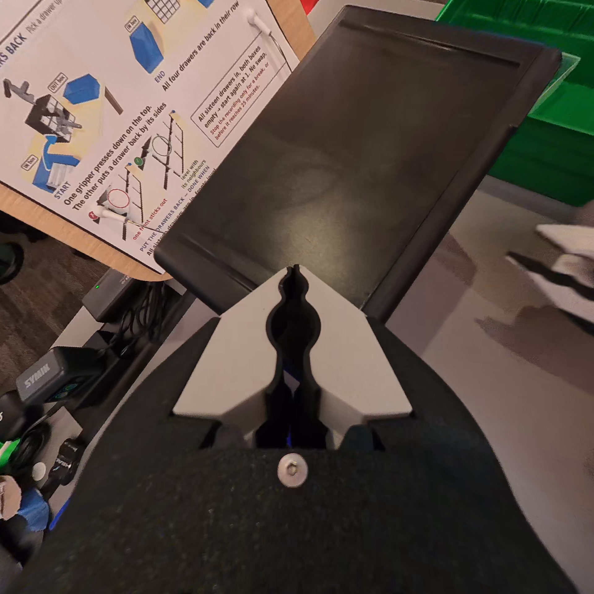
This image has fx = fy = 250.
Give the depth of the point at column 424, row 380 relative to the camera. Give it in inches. 2.9in
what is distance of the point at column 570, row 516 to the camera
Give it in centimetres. 26.0cm
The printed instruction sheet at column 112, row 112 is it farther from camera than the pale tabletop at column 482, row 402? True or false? false
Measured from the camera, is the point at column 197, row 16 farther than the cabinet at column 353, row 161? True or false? true
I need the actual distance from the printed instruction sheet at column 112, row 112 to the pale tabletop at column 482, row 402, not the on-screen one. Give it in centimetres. 47.9cm
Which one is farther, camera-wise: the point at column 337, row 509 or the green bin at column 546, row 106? the green bin at column 546, row 106
